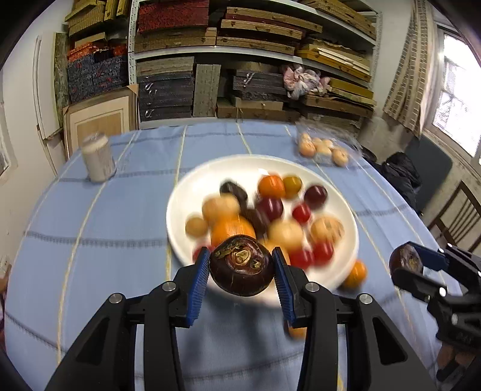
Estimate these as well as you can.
Would the pale jar have to move rightward in the image to sit directly above or below the small orange fruit at (356, 274)?
yes
If the pale jar were exchanged with the glossy fruit at (240, 268), would the pale jar have to travel rightward in the camera's view?
yes
Which way should I push the small orange fruit at (356, 274) to get it farther from the glossy fruit at (240, 268): right or left, from the camera's view?
right
Would the glossy fruit at (240, 268) need a longer hook than the pale jar to pull it in to the camera?
no
Would the pale jar need a longer hook than the small orange fruit at (356, 274) to pull it in to the camera?
yes
Suppose someone stood far beyond both objects, looking straight back toward the camera. Which would be nearer to them, the small orange fruit at (356, 274) or the glossy fruit at (240, 268)?
the small orange fruit
